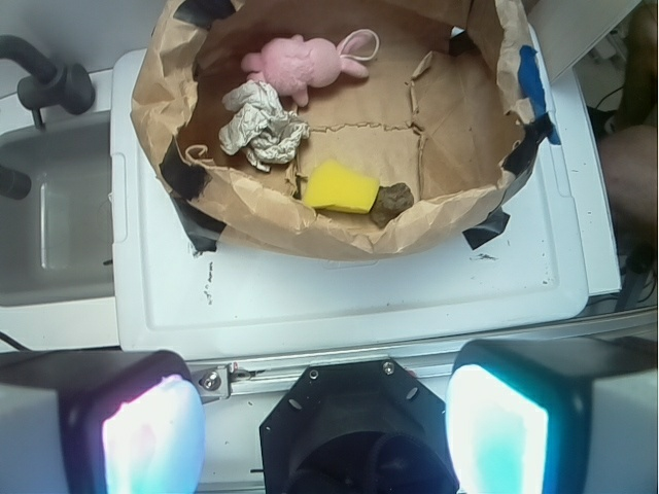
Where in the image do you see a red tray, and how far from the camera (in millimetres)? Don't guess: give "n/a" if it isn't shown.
n/a

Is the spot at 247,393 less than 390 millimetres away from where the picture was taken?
yes

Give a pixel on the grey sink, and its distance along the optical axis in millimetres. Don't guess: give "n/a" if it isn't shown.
53,207, 400 millimetres

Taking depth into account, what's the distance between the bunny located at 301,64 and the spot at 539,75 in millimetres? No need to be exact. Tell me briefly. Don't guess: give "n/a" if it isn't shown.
172 millimetres or so.

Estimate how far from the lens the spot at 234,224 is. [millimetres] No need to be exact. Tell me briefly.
I'd say 192 millimetres.

